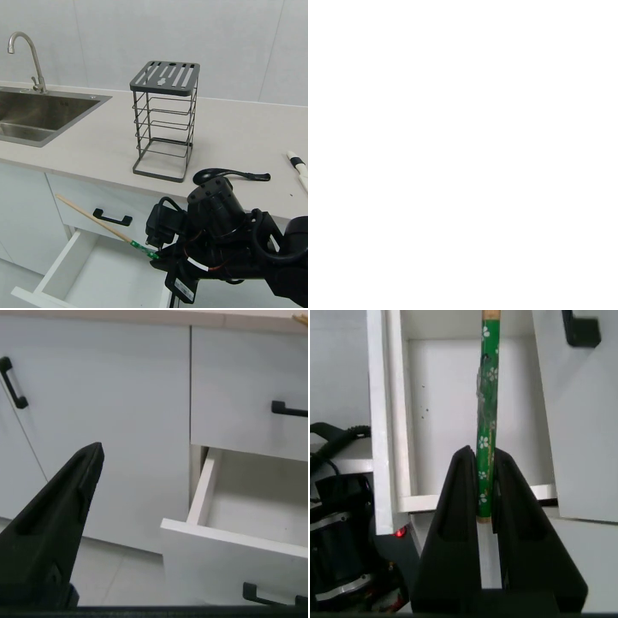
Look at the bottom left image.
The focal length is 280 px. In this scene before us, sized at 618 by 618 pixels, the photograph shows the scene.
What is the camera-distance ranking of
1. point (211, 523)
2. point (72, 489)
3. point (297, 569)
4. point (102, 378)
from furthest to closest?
point (211, 523), point (102, 378), point (297, 569), point (72, 489)

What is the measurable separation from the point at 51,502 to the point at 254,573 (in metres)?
0.394

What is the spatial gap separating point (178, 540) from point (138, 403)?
254 mm

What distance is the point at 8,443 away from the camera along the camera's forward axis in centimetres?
71.8

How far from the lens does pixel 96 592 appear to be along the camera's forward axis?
2.817ft

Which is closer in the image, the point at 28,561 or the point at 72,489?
the point at 28,561

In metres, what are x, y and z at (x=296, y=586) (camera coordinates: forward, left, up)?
(0.398, -0.213, -0.183)

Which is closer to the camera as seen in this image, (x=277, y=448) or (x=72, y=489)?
(x=72, y=489)

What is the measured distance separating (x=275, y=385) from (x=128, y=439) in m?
0.300

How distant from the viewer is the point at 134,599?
0.829 meters

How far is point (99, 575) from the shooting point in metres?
0.894

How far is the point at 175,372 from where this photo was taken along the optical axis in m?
0.459

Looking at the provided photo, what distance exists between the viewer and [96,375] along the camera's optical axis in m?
0.513

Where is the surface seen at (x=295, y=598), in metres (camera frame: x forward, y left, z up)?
(0.416, -0.222, -0.211)

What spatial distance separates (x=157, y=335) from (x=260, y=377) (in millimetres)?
169

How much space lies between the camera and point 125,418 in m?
0.552

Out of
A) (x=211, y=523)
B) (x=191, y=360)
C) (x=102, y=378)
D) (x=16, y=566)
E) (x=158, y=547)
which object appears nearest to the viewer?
(x=16, y=566)

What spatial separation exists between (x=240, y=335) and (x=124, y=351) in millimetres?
185

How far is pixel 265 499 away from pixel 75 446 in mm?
452

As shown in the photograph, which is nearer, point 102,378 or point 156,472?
point 102,378

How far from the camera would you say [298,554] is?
35.6cm

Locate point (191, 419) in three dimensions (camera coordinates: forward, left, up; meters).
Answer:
(0.506, -0.068, 0.081)

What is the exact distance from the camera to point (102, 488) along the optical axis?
712mm
